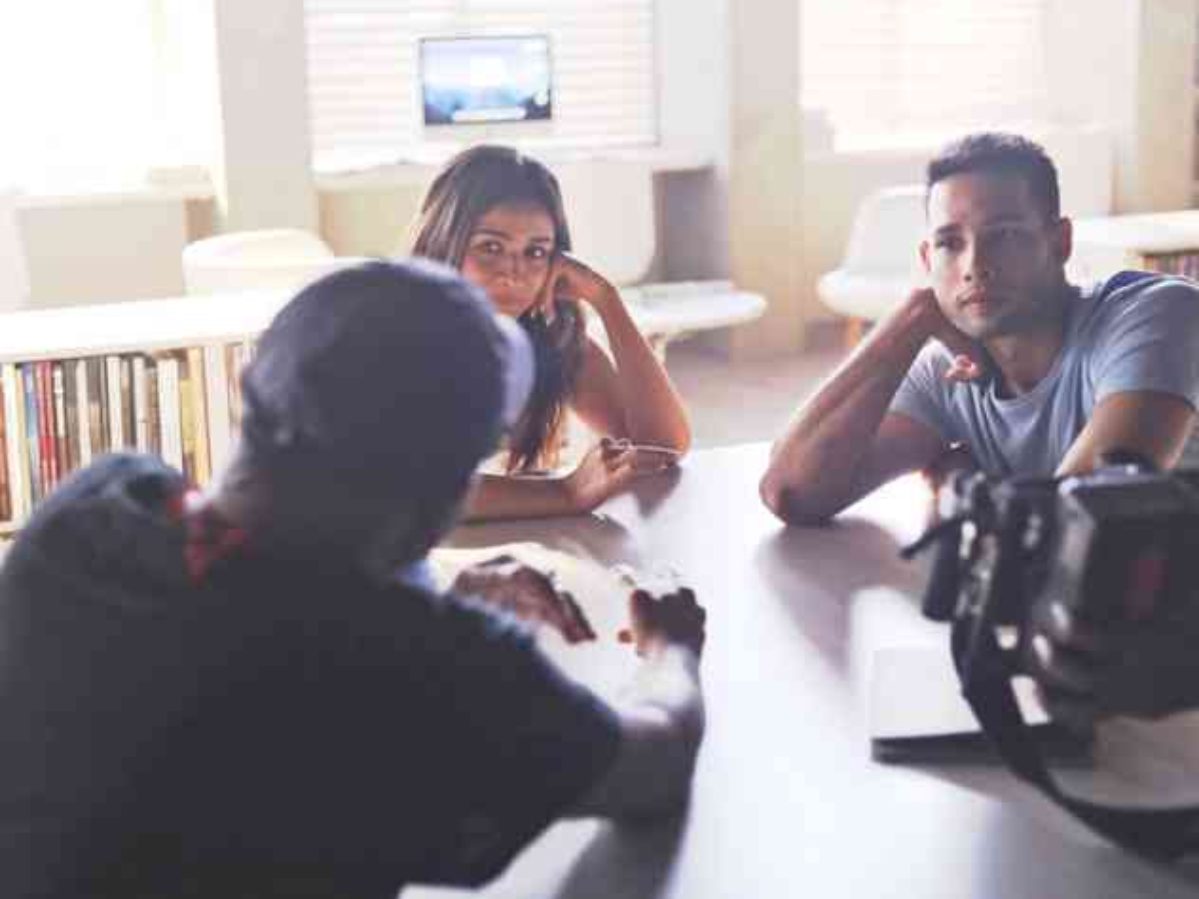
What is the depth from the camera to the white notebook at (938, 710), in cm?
157.9
